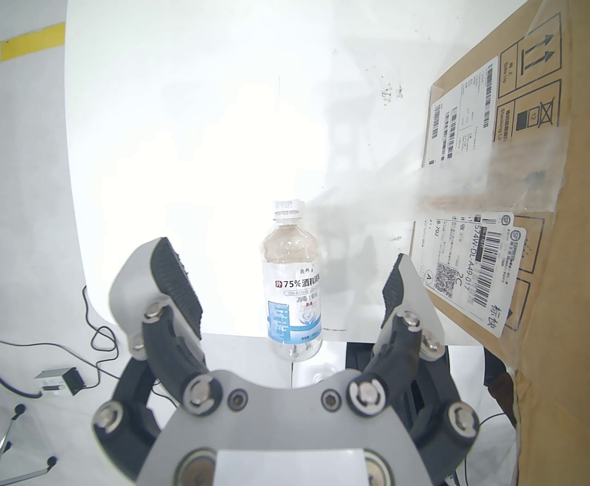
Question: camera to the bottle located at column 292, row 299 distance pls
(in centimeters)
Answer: 21.7 centimeters

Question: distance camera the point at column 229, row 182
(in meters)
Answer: 0.271 meters

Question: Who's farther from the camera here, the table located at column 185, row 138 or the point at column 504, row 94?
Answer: The table located at column 185, row 138

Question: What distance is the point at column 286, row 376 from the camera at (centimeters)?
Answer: 101.6 centimeters

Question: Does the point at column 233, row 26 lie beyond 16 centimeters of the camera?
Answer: Yes

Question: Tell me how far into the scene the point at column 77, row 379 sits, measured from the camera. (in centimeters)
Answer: 107.0 centimeters

